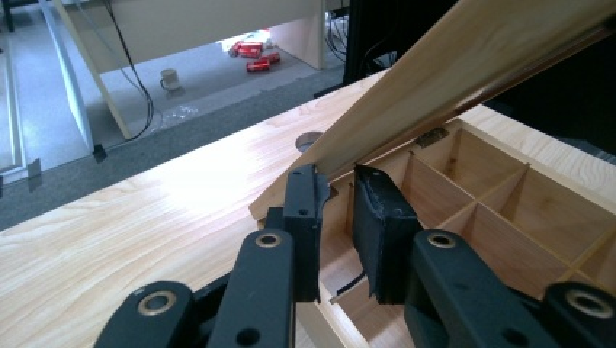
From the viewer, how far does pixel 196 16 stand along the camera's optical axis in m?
1.41

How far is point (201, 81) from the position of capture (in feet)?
6.25

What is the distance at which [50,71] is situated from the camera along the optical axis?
2.09m

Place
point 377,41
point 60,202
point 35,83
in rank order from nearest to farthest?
point 60,202, point 377,41, point 35,83

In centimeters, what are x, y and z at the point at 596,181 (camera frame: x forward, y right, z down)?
(34.8, 32.3, 1.0)

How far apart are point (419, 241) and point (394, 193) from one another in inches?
0.76

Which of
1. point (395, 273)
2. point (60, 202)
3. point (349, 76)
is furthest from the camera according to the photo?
point (349, 76)

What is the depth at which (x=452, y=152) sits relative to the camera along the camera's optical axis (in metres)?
0.32

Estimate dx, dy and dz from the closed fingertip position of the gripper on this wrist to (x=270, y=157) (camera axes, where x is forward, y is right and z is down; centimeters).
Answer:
(28.1, -5.5, -2.6)

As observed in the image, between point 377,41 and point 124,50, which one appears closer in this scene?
point 124,50

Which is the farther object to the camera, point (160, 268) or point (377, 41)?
point (377, 41)

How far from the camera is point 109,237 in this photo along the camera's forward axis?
313 millimetres

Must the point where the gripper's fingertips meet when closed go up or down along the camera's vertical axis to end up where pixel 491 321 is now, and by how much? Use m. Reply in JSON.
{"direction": "down", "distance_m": 0.017}

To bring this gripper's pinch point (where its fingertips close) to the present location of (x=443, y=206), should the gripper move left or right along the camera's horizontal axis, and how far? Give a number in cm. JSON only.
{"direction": "right", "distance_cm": 10.7}

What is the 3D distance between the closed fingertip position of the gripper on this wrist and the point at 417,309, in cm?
5.0

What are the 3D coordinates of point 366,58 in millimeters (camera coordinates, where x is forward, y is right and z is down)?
(1545, 298, -565)

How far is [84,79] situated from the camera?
6.390 feet

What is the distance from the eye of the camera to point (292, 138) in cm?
42.0

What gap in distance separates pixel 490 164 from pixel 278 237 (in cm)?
28.7

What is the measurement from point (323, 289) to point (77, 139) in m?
1.78

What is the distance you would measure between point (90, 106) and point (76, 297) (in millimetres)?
1832

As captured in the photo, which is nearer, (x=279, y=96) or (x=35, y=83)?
(x=279, y=96)

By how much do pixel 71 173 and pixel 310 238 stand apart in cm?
163.4

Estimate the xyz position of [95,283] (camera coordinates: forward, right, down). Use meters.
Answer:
(0.278, -0.188, 0.099)

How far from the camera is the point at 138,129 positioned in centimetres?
156.8

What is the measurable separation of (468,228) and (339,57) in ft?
6.57

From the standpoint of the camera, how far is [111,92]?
1.83 metres
